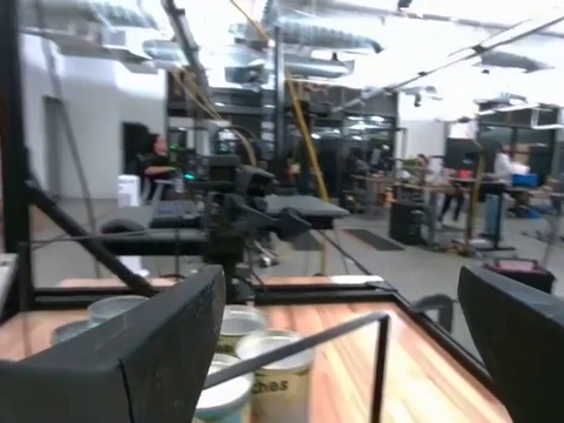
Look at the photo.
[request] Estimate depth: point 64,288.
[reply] 0.805 metres.
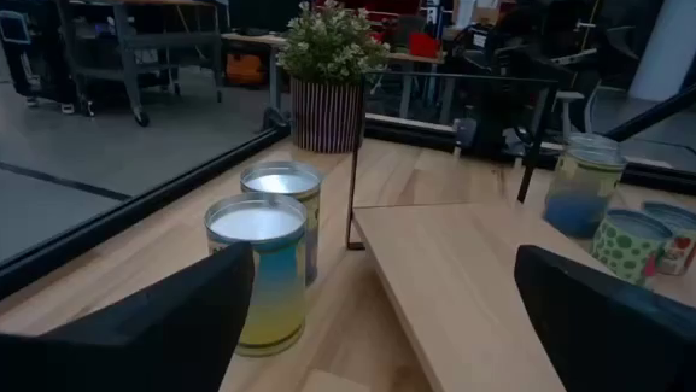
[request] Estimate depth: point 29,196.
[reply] 2.234 metres.
